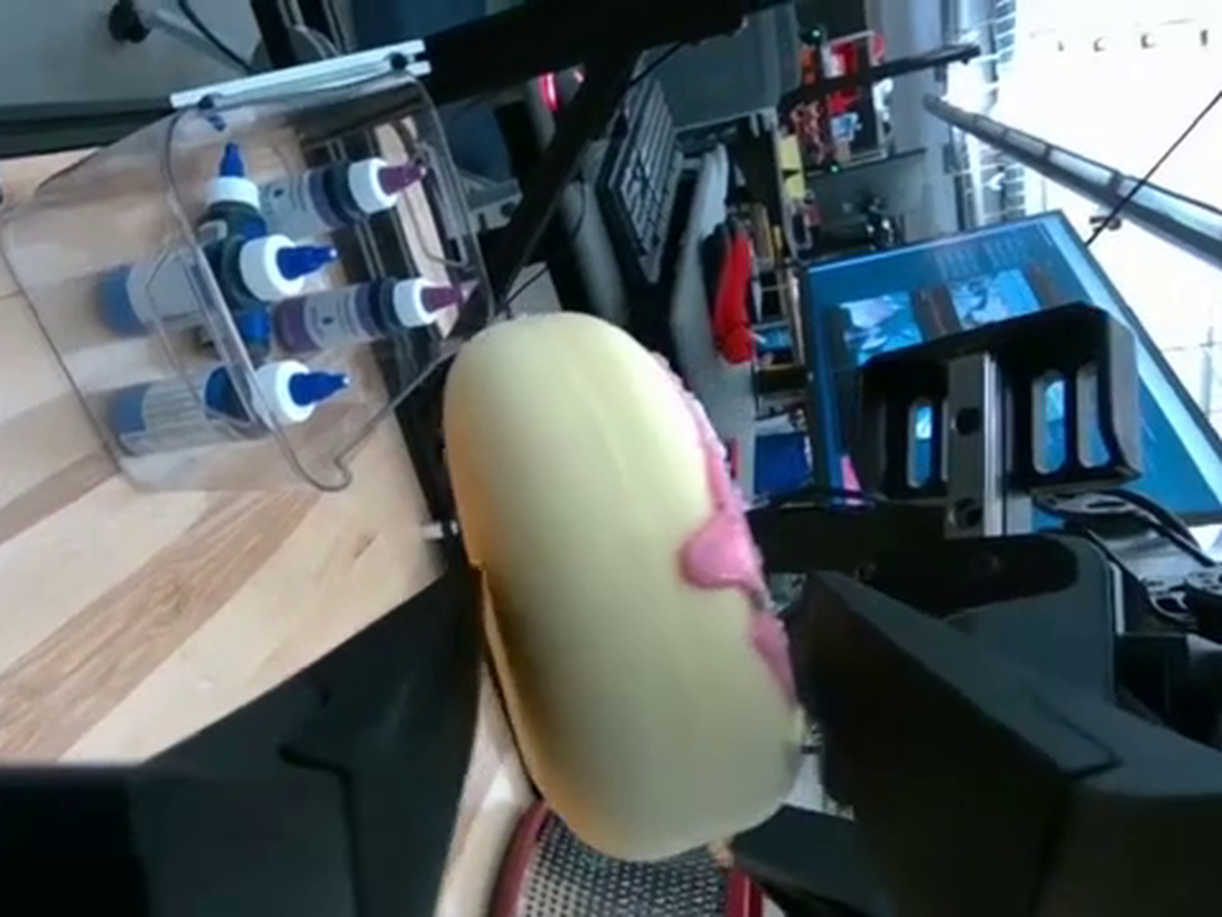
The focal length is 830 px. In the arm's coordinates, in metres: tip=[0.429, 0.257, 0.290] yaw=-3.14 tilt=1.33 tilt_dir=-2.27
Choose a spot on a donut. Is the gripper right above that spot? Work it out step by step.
Donut: pixel (607, 599)
Where the gripper would land: left of the picture
Gap right in the picture ≈ -0.017 m, after correcting for the viewing angle (in raw pixels, the point is right of the landing spot)
Gap up in the picture ≈ -0.004 m
Picture right, in the arm's axes = (cos(yaw), sin(yaw)) = (cos(-3.14), sin(-3.14)) = (-1.000, -0.002)
Picture up, in the arm's axes = (-sin(yaw), cos(yaw)) = (0.002, -1.000)
Move = gap right × picture right + gap up × picture up = -0.017 × (-1.000, -0.002) + (-0.004) × (0.002, -1.000) = (0.017, 0.004) m
Goal = tip + move = (0.429, 0.257) + (0.017, 0.004) = (0.446, 0.261) m
Distance to move = √(0.017² + 0.004²) = 0.017 m
Lined up (within 0.02 m)? 0.017 < 0.02, so yes
